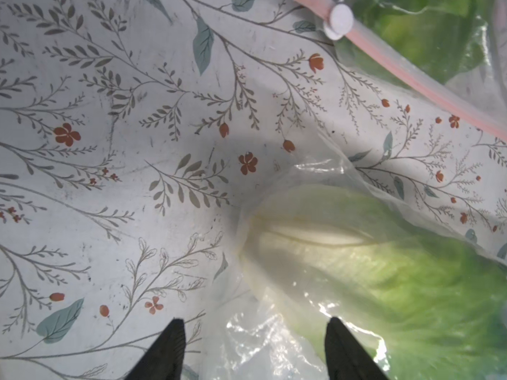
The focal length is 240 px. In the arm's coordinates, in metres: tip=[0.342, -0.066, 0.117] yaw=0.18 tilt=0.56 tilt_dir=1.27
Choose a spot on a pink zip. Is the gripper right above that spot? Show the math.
Pink zip: pixel (431, 87)
Going straight down, the gripper lands at: (217, 265)
Error right in the picture ≈ 0.145 m
Error up in the picture ≈ 0.124 m
Picture right, in the arm's axes = (cos(yaw), sin(yaw)) = (cos(0.18), sin(0.18)) = (0.984, 0.179)
Picture up, in the arm's axes = (-sin(yaw), cos(yaw)) = (-0.179, 0.984)
Move = error right · picture right + error up · picture up = 0.145 · (0.984, 0.179) + 0.124 · (-0.179, 0.984) = (0.120, 0.148) m
Target = tip + move = (0.342, -0.066) + (0.120, 0.148) = (0.462, 0.082) m
Distance to move = √(0.120² + 0.148²) = 0.191 m
Lined up (within 0.02 m)? 0.191 ≥ 0.02, so no
